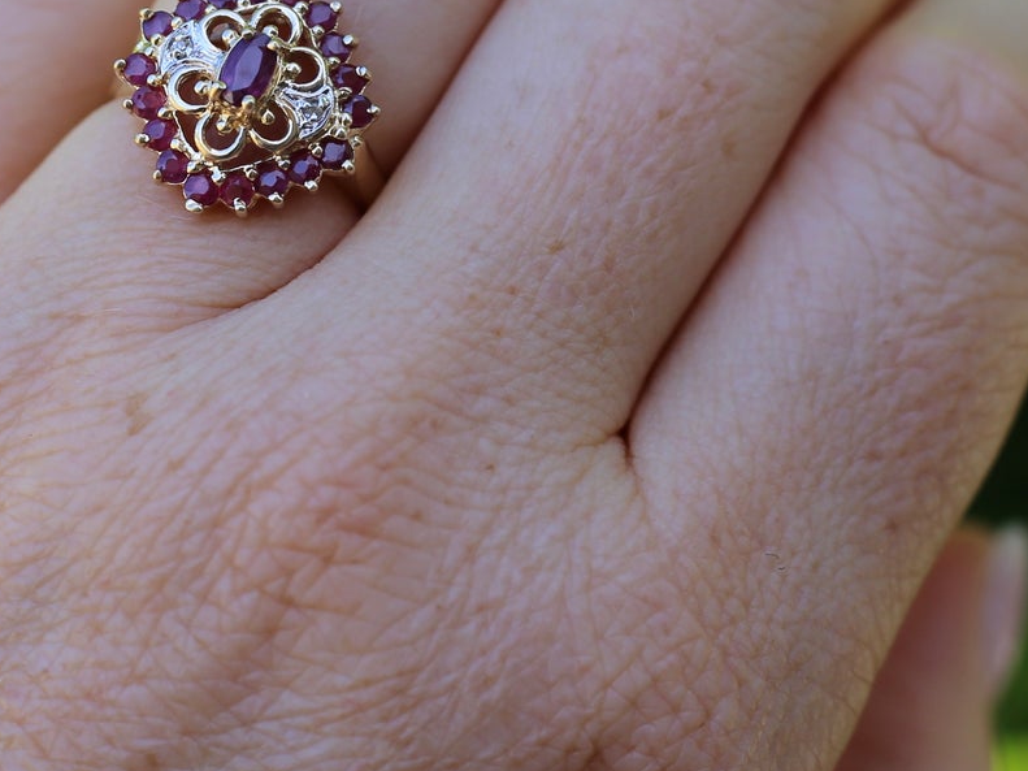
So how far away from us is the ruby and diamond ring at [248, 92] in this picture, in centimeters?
15.0 centimeters
